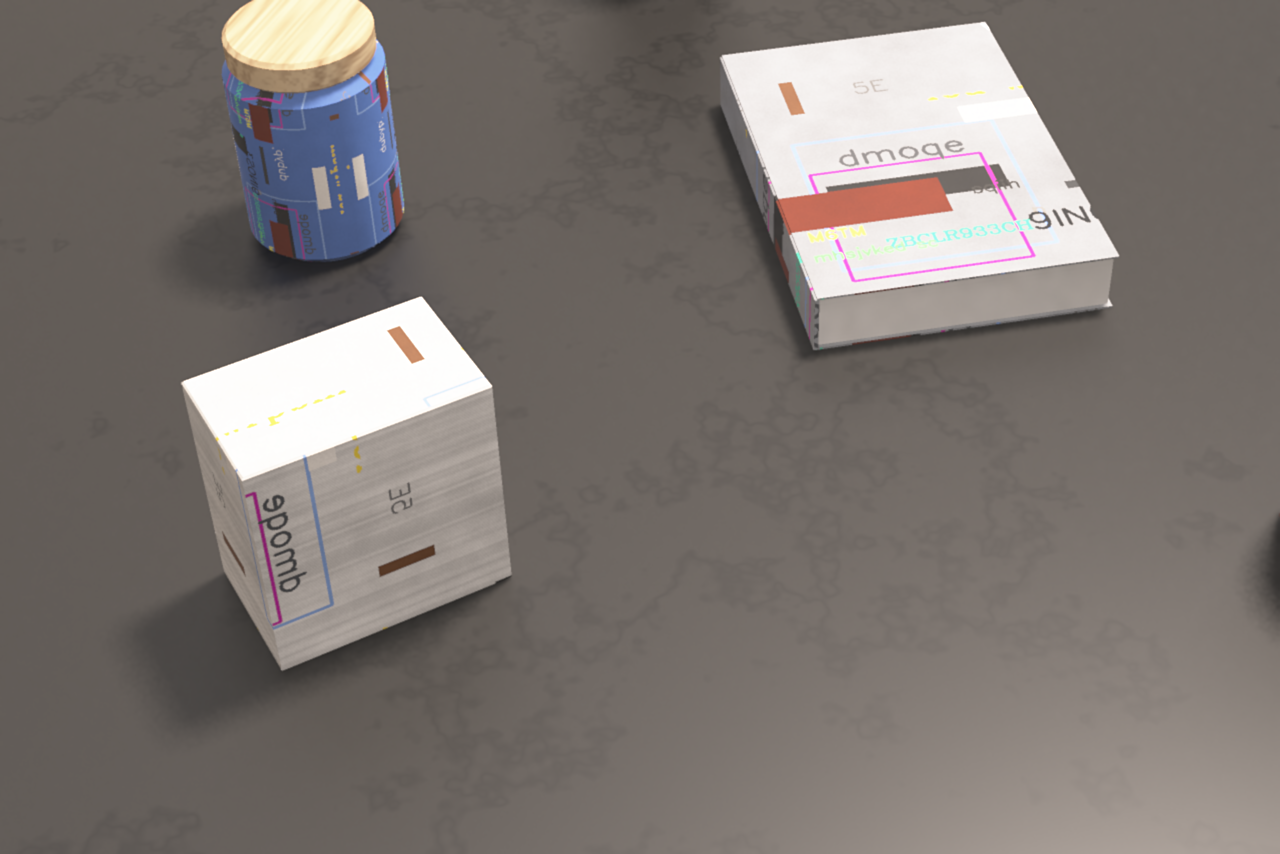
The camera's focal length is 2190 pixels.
At what distance from the camera does the jar near <312, 127> appear (inches)? Reply in plain English. Somewhere near 37.3 in.
Which has the larger distance to the camera, the book near <911, 186> or the box near <352, 479>? Reply in plain English. The more distant is the book.
How far is the box near <352, 479> from the jar near <312, 127> (inches)? Reply in plain English. Around 9.1 in.
Compute the depth of the surface at <278, 147> in camera coordinates. Give it in inches. Reply in plain English. I'd say 37.6 in.
Camera-to-surface at <303, 215> range (inches)? Reply in plain English. Roughly 38.5 in.
How far is the book near <911, 186> from the surface at <110, 416> (inches)? Reply in plain English. Just about 14.4 in.
Find the distance between the surface at <840, 118> and the camera. Give it in inches. Reply in plain English. It's 40.3 in away.
depth of the surface at <110, 416>
Give it in inches. Reply in plain English. Close to 36.5 in.
